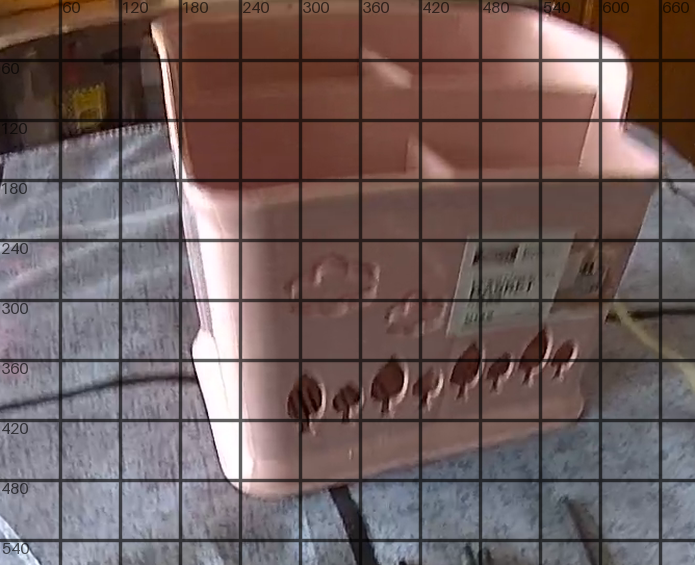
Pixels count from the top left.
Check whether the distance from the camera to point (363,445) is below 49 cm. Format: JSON {"result": true}
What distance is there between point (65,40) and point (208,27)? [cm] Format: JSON {"result_cm": 130.7}
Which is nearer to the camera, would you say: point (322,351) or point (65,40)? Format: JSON {"result": "point (322,351)"}
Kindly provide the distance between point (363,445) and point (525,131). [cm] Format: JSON {"result_cm": 12.4}
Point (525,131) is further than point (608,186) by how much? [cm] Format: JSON {"result_cm": 3.3}
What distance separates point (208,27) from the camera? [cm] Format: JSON {"result_cm": 20.6}
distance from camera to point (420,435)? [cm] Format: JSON {"result_cm": 22.1}
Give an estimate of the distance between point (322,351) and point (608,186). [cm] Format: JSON {"result_cm": 10.0}
